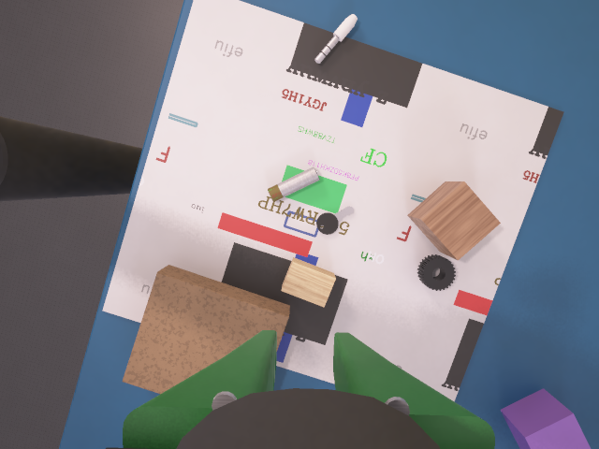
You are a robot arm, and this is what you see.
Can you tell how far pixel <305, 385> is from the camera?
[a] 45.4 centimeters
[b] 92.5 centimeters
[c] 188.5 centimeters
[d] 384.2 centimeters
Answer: a
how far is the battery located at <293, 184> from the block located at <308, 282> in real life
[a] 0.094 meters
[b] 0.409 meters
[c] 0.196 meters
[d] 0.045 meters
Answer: a
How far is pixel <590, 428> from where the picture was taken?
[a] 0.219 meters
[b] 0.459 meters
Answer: b
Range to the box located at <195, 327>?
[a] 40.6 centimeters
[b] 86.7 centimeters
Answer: a
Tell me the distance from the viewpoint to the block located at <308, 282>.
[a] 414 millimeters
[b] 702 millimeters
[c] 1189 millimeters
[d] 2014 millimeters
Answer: a
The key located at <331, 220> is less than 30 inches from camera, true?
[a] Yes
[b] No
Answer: a
